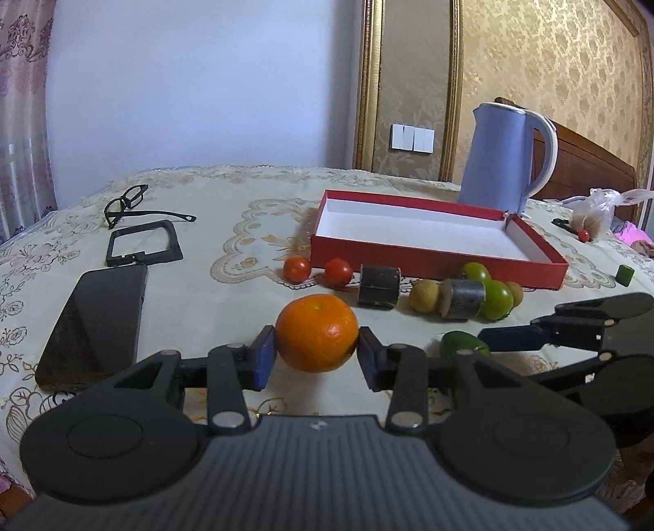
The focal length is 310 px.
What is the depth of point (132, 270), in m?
0.264
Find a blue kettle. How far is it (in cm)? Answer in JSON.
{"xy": [498, 166], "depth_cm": 49.6}
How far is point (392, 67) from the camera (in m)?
0.882
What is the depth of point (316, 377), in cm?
18.1
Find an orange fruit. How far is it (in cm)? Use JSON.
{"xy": [316, 329], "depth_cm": 13.1}
